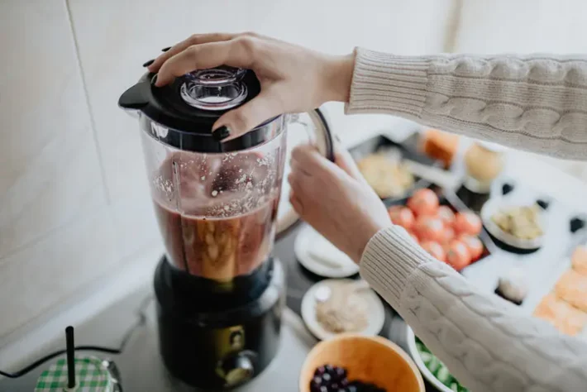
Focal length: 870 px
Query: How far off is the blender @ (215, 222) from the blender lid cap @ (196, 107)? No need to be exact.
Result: About 15 cm
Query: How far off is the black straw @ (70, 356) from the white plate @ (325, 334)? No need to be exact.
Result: About 35 cm
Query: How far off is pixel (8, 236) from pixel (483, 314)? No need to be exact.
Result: About 55 cm
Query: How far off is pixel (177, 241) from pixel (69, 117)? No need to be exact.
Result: About 19 cm
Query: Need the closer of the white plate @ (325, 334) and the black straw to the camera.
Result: The black straw
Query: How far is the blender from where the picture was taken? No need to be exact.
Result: About 98 cm
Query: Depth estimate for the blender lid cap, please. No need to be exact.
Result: About 89 cm
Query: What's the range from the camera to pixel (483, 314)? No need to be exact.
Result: About 89 cm
